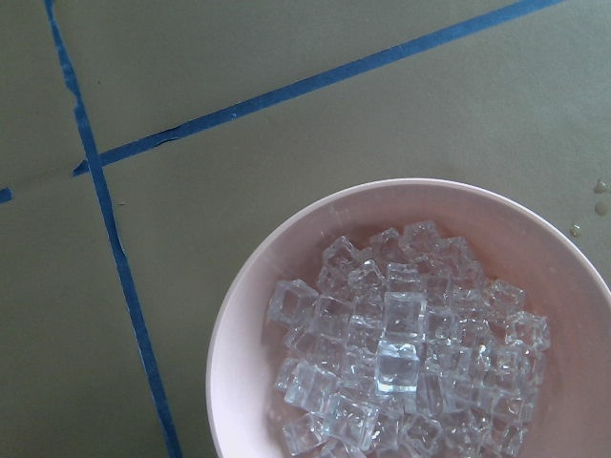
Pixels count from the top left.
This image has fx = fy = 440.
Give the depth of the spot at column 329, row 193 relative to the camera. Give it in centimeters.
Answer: ~31.9cm
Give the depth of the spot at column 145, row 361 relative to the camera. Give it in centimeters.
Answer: ~32.8cm
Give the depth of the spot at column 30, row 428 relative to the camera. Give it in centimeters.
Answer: ~33.6cm
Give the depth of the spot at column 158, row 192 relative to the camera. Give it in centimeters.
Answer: ~33.2cm
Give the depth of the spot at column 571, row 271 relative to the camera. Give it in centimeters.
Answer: ~21.3cm
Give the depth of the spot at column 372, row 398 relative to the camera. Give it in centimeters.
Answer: ~25.9cm
